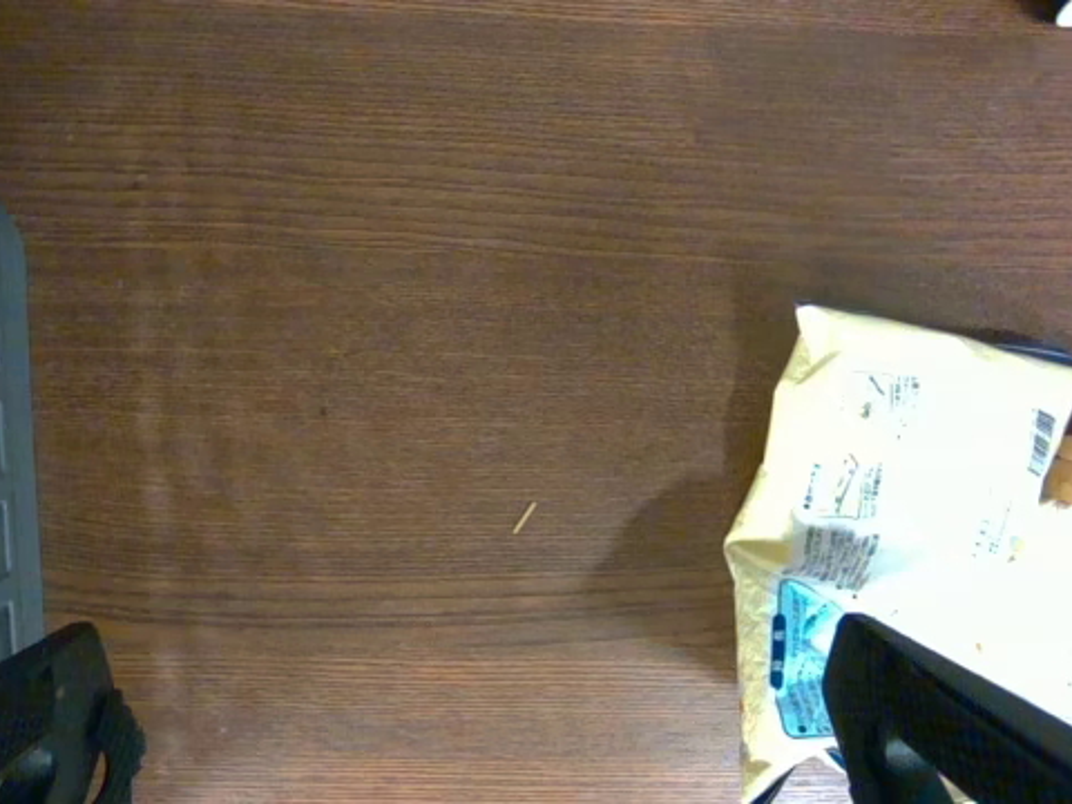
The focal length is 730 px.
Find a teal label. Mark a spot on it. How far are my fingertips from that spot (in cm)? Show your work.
Where the fingertips would meet: at (468, 660), depth ≈ 9.5 cm
Teal label: at (807, 621), depth ≈ 27.6 cm
Ahead = object depth - fingertip depth = 27.6 - 9.5 = 18.1 cm
Right of the fingertips ≈ 12.8 cm
Down from the fingertips ≈ 5.0 cm
Distance = sqrt(ahead^2 + right^2 + down^2) = sqrt(18.1^2 + 12.8^2 + 5.0^2) = 22.7 cm
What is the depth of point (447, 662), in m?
0.317
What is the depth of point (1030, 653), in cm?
29.6
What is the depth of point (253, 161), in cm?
31.7
